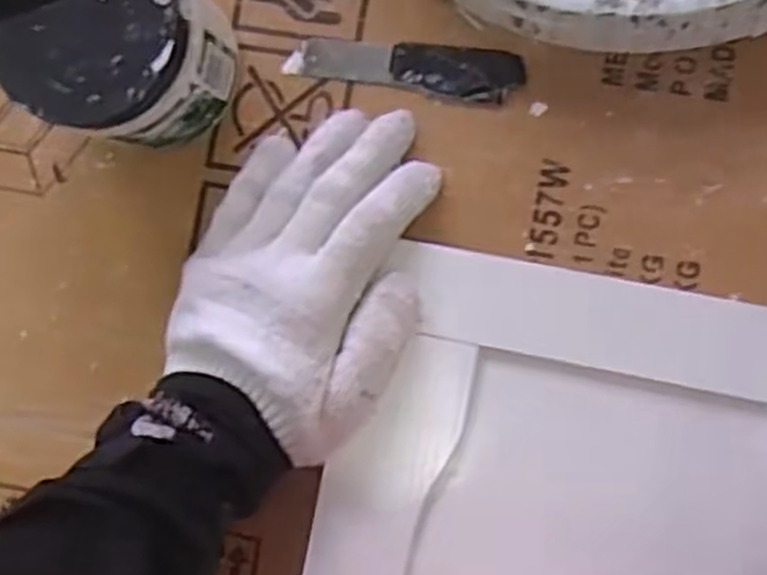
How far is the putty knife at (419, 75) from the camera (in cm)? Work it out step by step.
Edges: (286, 59), (527, 79)
True size parallel to the image plane ≈ 11.2 cm
Apparent size = √((527 − 286)² + (79 − 59)²) = 242 px
Focal length ≈ 840 px
Distance from the camera = focal length × true size ÷ apparent size = 840 × 11.2 ÷ 242 = 38.9 cm
